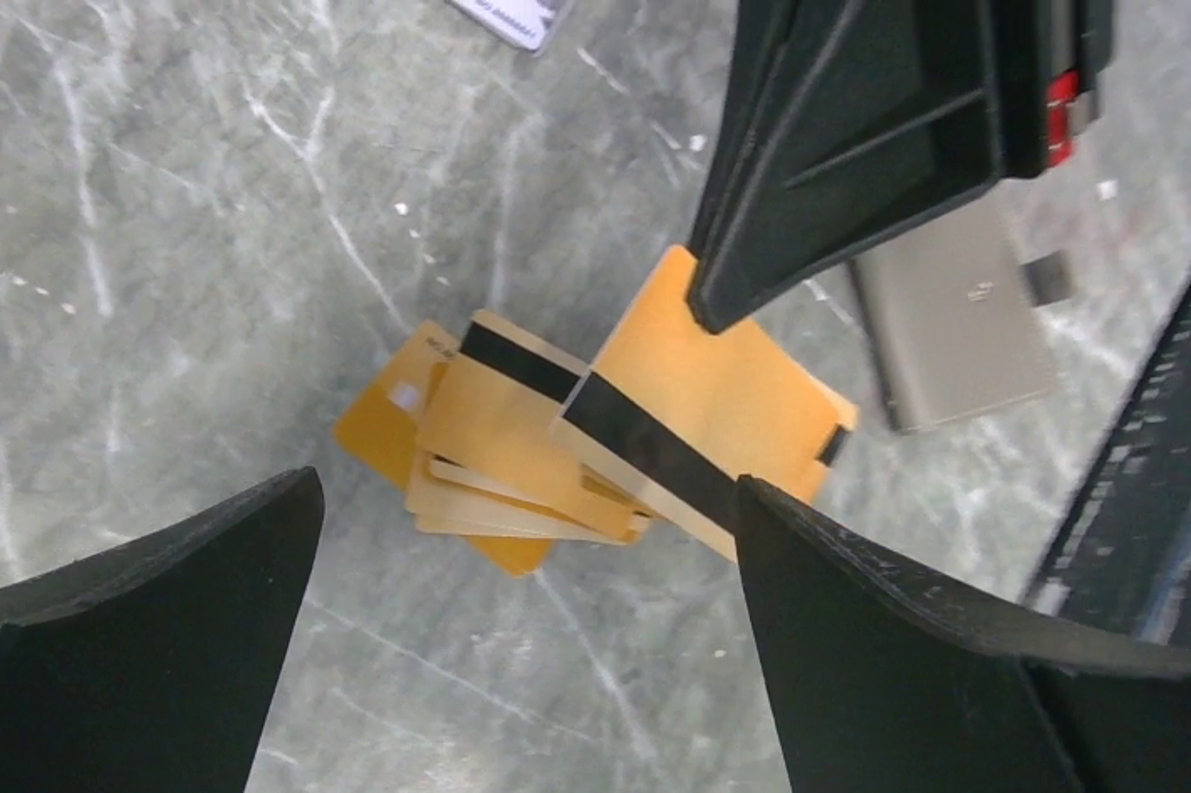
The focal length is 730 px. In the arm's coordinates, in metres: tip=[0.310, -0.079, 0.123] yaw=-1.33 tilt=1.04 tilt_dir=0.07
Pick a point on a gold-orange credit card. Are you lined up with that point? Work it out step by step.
Gold-orange credit card: pixel (695, 409)
Going straight down, the gripper lands at: (447, 494)
Offset right in the picture ≈ 0.047 m
Offset up in the picture ≈ 0.021 m
Picture right, in the arm's axes = (cos(yaw), sin(yaw)) = (cos(-1.33), sin(-1.33)) = (0.238, -0.971)
Picture up, in the arm's axes = (-sin(yaw), cos(yaw)) = (0.971, 0.238)
Move = offset right × picture right + offset up × picture up = 0.047 × (0.238, -0.971) + 0.021 × (0.971, 0.238) = (0.032, -0.041) m
Goal = tip + move = (0.310, -0.079) + (0.032, -0.041) = (0.342, -0.120) m
Length of the move = √(0.032² + (-0.041)²) = 0.052 m
Lined up (within 0.02 m)? 0.052 ≥ 0.02, so no
